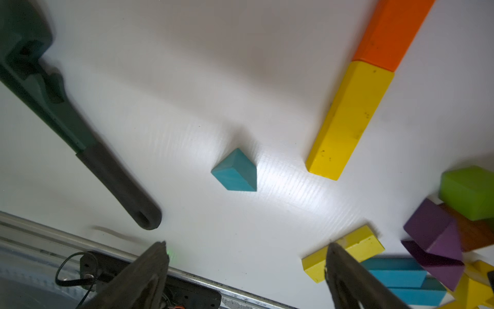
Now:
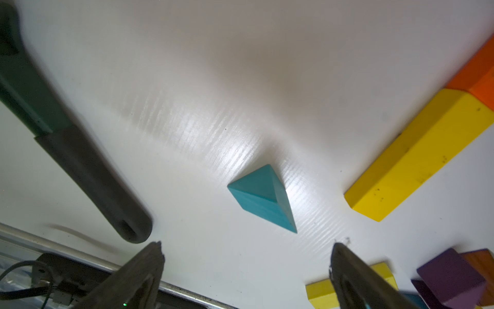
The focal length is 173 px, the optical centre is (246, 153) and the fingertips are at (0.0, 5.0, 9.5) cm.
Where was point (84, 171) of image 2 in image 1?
[108, 173]
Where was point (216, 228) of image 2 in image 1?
[210, 211]
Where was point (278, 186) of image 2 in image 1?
[248, 165]
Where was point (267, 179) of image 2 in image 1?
[238, 160]
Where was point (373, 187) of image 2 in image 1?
[319, 150]
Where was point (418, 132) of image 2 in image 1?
[339, 98]
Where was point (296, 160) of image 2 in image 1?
[258, 141]
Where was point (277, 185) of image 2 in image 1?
[247, 164]
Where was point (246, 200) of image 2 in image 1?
[227, 181]
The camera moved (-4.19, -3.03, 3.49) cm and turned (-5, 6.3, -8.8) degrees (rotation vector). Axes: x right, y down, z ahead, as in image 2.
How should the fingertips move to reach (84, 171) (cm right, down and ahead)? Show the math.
Same point in image 1: (108, 173)
Lens distortion: small
Without the rotation = (108, 173) rotated by (5, -6.3, 8.8) degrees = (74, 134)
Parallax in y = 134 - 171 = -37 px
Pixels from centre = 134 - 153 = -19 px
Depth = (focal length * move down - pixels from centre * move ahead) / parallax = (173 * (-3.03) - (-19) * 3.49) / (-37) = (-524.19 - (-66.31)) / (-37) = -457.88 / (-37) = 12.4 cm
Right of the camera = (x - centre x) * depth / focal length = (84 - 246) * 12.4 / 173 = -11.6 cm
Down from the camera = (y - centre y) * depth / focal length = (171 - 153) * 12.4 / 173 = 1.3 cm
From the fingertips = (right, down, depth) - fingertips = (-11.6, 1.3, 12.4) - (0.0, 5.0, 9.5) = (-11.6, -3.7, 2.9) cm
Between the fingers? no
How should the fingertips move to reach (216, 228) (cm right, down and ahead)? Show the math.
Same point in image 1: (210, 211)
Lens distortion: small
Without the rotation = (210, 211) rotated by (5, -6.3, 8.8) degrees = (183, 189)
Parallax in y = 189 - 228 = -39 px
Pixels from centre = 189 - 153 = 36 px
Depth = (focal length * move down - pixels from centre * move ahead) / parallax = (173 * (-3.03) - 36 * 3.49) / (-39) = (-524.19 - 125.64) / (-39) = -649.83 / (-39) = 16.7 cm
Right of the camera ~ -2.9 cm
Down from the camera ~ 6.8 cm
From the fingertips = (right, down, depth) - fingertips = (-2.9, 6.8, 16.7) - (0.0, 5.0, 9.5) = (-2.9, 1.8, 7.2) cm
Between the fingers? no
